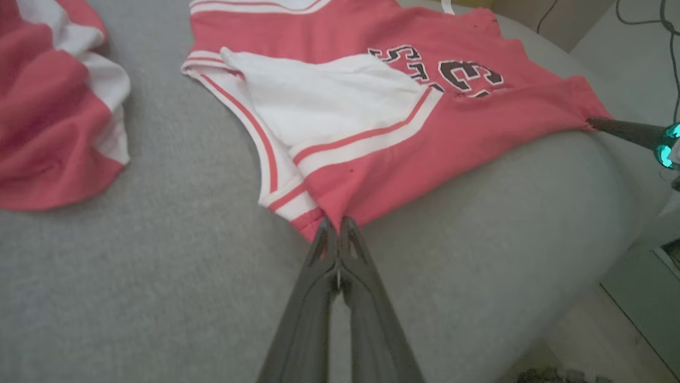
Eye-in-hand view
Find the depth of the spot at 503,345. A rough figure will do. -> 17 cm
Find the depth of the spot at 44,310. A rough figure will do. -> 10 cm
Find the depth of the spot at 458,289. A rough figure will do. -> 16 cm
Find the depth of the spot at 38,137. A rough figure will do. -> 11 cm
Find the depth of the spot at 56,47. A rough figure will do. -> 14 cm
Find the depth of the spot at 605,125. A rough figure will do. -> 30 cm
